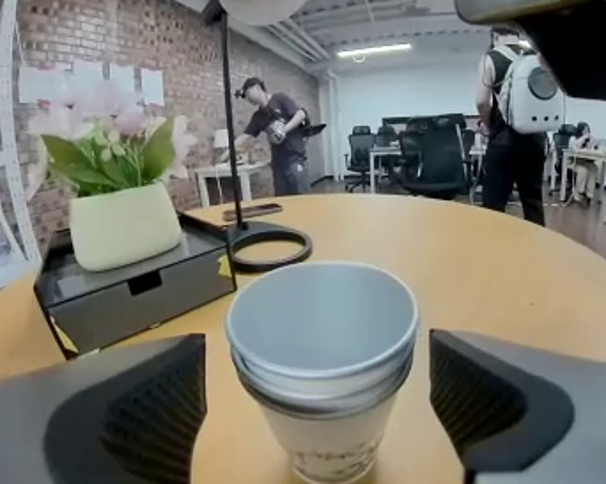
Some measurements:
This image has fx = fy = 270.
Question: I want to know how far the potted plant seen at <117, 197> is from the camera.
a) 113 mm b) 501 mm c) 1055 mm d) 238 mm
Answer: d

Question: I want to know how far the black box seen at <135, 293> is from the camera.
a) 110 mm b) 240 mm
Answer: b

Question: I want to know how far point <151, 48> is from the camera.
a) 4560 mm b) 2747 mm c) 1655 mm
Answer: c

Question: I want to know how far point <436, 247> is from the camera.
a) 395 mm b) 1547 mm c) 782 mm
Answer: a

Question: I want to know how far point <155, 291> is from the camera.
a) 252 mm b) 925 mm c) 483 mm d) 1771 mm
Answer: a

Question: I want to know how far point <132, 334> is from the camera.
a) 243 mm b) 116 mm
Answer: a

